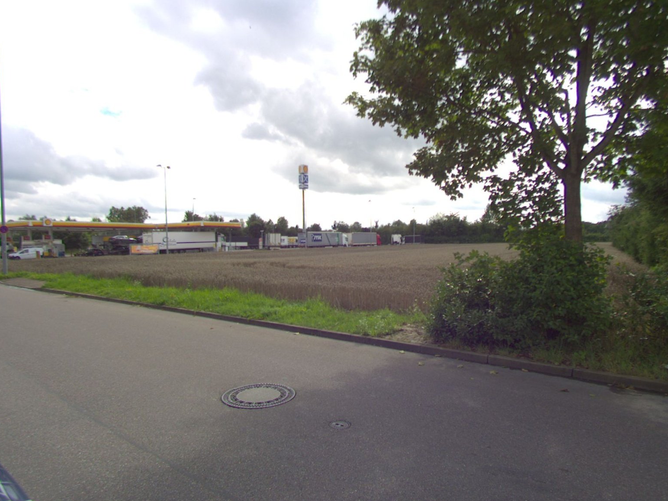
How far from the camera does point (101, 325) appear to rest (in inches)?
352

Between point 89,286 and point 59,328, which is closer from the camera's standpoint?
point 59,328

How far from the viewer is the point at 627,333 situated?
5.66 m

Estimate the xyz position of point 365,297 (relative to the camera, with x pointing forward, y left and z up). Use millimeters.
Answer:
(9780, -718, -1028)

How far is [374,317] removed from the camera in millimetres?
8476

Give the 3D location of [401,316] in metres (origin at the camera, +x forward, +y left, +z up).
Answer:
(8.44, -1.31, -1.26)

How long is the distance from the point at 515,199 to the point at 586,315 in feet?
5.81

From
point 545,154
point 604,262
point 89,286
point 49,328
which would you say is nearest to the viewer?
point 604,262

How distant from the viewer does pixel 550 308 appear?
568cm

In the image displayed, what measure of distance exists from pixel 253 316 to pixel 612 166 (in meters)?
7.06

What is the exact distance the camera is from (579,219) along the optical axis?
6.38 meters

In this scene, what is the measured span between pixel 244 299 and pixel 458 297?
599 cm

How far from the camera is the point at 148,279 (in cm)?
1571

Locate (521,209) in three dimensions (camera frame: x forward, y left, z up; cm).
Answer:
(620, -269, 57)

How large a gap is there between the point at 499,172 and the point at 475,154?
74 centimetres

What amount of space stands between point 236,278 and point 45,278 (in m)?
13.6

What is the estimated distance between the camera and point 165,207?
194 ft

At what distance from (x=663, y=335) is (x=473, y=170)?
3.27m

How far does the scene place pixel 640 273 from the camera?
557cm

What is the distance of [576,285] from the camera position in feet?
18.5

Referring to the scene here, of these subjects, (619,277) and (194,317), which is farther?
(194,317)

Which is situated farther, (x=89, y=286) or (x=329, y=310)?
(x=89, y=286)

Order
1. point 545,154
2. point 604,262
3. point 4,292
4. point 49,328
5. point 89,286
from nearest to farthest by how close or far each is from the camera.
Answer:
point 604,262, point 545,154, point 49,328, point 89,286, point 4,292
